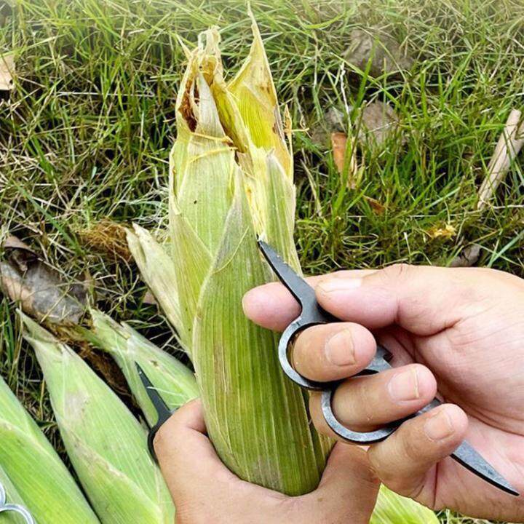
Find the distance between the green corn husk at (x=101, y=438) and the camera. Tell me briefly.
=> I'd say 54.7 centimetres.
